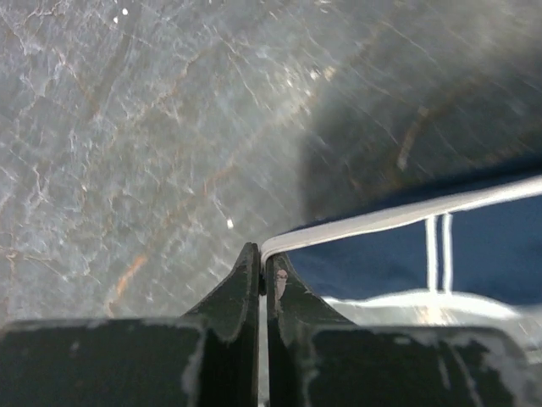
Question: What distance separates the spot at pixel (18, 99) from the spot at pixel (370, 101), in cm? Reply in plain English.
Answer: It comes to 21.7 cm.

Question: Which lies at a shorter distance from the camera: the spot at pixel (18, 99) or the spot at pixel (370, 101)? Reply in plain English.
Answer: Should be the spot at pixel (370, 101).

Question: How much greater is the camera distance to the spot at pixel (72, 164) than to the spot at pixel (69, 32), in cm? Reply in plain English.
Answer: Around 4.4 cm, I think.

Question: How far into the scene is the spot at pixel (526, 222), counting from the camera, in cm? Reply in plain English.
Answer: About 19.0 cm.

Question: Please estimate how far the spot at pixel (72, 164) lies from the spot at pixel (526, 222). Answer in cm. Reply in plain English.
Answer: The distance is about 27.5 cm.

Question: How far is the spot at pixel (177, 112) from me, looking through this camera, in cm? Reply in plain English.
Answer: Roughly 20.9 cm.

Question: What's the z-distance of the spot at pixel (168, 23) from the camera, in cm? Reply in plain English.
Answer: Close to 18.7 cm.

